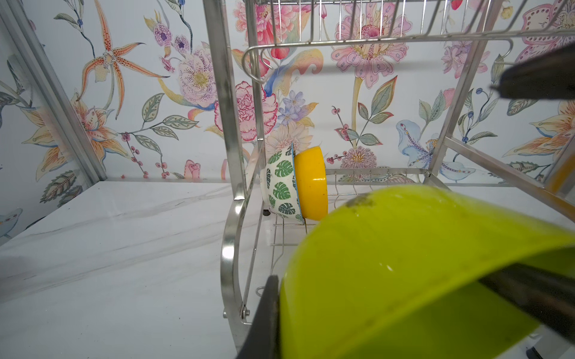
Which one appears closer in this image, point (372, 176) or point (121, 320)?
point (121, 320)

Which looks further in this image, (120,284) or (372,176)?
(372,176)

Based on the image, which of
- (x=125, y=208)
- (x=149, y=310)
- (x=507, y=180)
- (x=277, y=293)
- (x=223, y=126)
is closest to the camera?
(x=277, y=293)

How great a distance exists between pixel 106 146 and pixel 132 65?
231 millimetres

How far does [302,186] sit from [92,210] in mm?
473

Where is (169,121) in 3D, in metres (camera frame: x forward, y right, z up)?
(0.509, -0.289, 0.127)

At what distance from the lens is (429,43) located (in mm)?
406

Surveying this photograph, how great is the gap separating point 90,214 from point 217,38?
0.49m

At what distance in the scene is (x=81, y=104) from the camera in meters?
0.50

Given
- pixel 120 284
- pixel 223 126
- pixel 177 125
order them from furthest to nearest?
pixel 177 125
pixel 120 284
pixel 223 126

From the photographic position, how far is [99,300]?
0.904 feet

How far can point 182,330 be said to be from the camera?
244mm

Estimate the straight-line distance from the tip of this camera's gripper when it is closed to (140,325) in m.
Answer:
0.27

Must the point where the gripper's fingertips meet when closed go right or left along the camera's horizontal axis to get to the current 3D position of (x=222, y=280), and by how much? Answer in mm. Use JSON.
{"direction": "left", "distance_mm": 49}

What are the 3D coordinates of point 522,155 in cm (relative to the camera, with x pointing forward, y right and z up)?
(49.1, 57.9, 4.5)

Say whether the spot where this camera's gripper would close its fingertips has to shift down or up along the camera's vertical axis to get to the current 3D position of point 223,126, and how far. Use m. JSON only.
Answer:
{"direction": "up", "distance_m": 0.088}

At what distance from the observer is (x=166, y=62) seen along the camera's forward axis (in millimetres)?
449

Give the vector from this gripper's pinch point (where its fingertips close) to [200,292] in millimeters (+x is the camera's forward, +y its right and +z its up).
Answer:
(189, -118, -103)

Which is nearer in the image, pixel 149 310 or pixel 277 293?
pixel 277 293

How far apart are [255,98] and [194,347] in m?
0.31

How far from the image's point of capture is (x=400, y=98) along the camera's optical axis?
45.9 cm

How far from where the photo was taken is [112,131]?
1.728 ft

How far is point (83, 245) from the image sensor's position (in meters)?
0.36

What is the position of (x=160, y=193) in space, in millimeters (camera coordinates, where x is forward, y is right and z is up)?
(485, -299, -42)

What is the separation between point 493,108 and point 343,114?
13.01 inches

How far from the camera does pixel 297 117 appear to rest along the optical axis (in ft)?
1.61

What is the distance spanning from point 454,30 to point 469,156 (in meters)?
0.27
